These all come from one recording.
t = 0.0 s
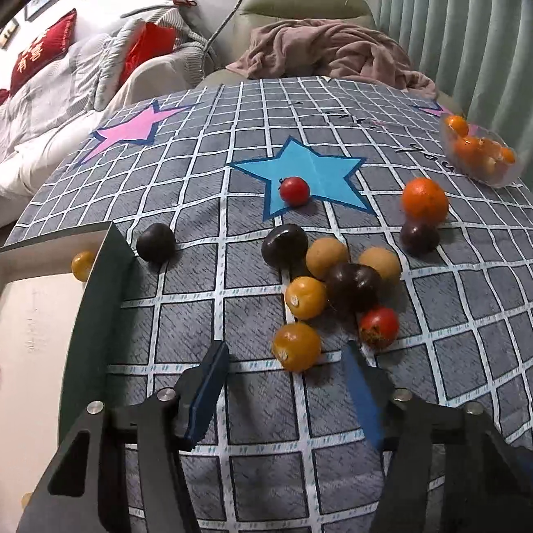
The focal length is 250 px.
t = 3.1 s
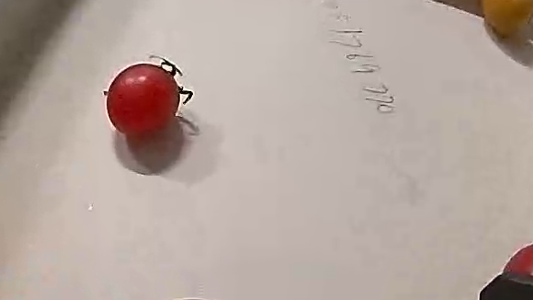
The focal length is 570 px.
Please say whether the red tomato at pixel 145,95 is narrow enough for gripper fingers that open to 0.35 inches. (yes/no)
No
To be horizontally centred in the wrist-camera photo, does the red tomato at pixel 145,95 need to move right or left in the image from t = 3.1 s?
right
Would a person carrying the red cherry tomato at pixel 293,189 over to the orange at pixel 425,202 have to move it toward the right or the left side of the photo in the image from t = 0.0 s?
right
